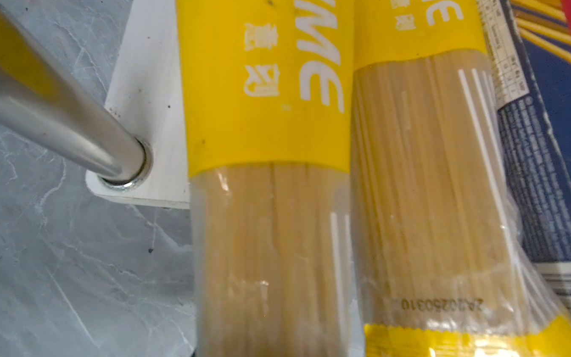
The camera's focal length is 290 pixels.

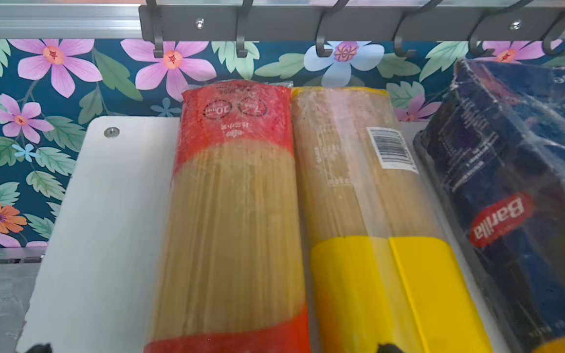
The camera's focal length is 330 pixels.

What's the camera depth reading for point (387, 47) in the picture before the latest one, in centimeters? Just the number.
13.8
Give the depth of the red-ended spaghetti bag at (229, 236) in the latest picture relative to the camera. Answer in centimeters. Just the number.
16.4
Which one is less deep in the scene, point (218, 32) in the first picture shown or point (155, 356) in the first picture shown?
point (218, 32) in the first picture shown
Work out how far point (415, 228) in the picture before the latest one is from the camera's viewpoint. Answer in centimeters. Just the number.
11.3
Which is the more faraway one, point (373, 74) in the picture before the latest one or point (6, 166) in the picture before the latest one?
point (6, 166) in the picture before the latest one
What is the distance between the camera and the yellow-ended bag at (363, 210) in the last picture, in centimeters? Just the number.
19.7
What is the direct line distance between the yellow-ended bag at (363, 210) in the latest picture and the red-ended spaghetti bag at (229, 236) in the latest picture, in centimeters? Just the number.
7.9
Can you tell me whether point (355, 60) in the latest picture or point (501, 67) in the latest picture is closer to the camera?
point (501, 67) in the latest picture
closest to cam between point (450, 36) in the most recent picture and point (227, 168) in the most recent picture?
point (227, 168) in the most recent picture
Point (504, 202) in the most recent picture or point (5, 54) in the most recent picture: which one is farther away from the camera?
point (5, 54) in the most recent picture
